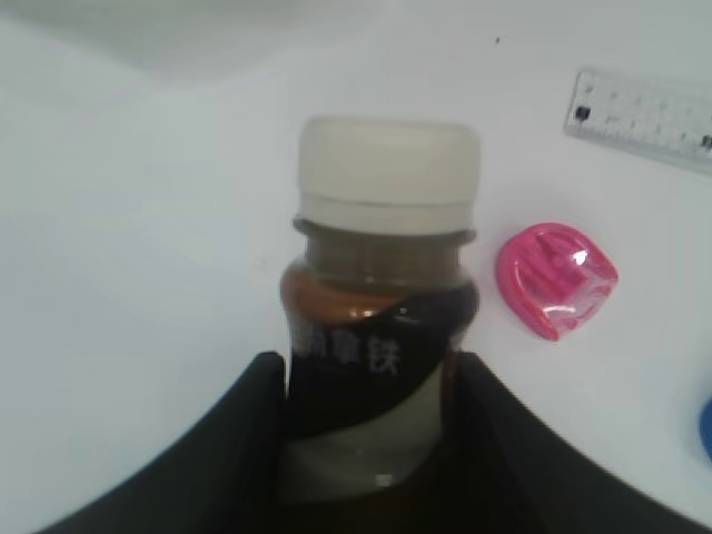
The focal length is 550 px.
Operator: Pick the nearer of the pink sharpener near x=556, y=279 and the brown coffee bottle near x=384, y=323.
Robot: the brown coffee bottle
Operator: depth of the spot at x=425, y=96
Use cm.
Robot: roughly 22.8 centimetres
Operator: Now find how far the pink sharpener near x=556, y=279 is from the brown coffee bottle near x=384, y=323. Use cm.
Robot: roughly 13.4 centimetres
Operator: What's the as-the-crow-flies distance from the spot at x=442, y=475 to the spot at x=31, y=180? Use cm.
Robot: roughly 20.1 centimetres
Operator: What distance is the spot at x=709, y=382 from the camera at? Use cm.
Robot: roughly 21.5 centimetres
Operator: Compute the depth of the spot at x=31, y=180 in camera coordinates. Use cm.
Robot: roughly 22.0 centimetres
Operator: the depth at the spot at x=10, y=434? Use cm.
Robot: roughly 20.8 centimetres
